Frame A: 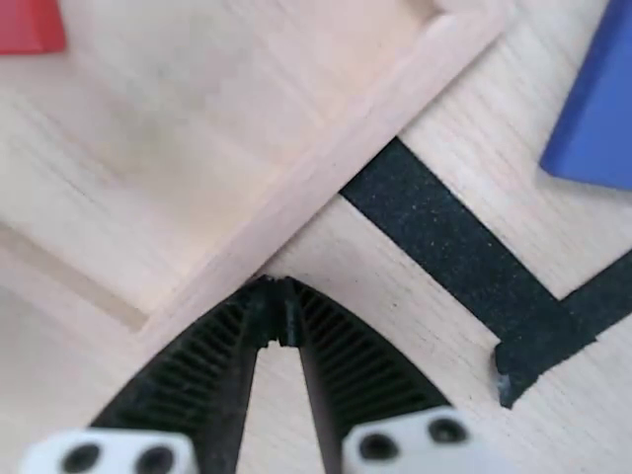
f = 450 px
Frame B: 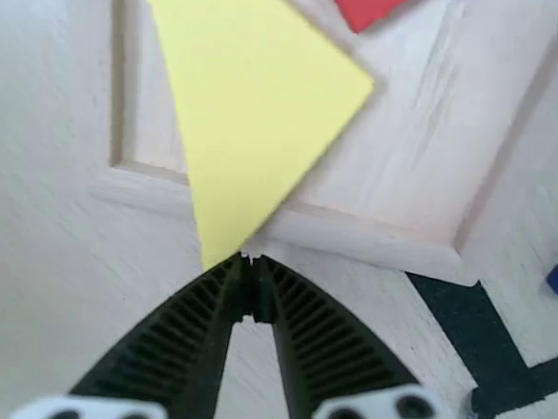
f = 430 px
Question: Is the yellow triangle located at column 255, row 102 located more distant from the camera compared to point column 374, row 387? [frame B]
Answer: yep

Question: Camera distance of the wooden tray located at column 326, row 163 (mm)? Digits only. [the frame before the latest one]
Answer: 104

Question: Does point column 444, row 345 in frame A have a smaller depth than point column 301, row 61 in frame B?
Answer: nope

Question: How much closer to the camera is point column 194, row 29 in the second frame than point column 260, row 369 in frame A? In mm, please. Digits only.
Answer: 27

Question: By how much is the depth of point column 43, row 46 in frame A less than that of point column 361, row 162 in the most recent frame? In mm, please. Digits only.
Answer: 32

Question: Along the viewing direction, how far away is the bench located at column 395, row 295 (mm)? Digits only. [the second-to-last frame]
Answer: 122

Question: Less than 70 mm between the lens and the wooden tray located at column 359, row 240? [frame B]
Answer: nope

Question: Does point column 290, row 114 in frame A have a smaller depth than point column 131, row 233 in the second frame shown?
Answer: yep

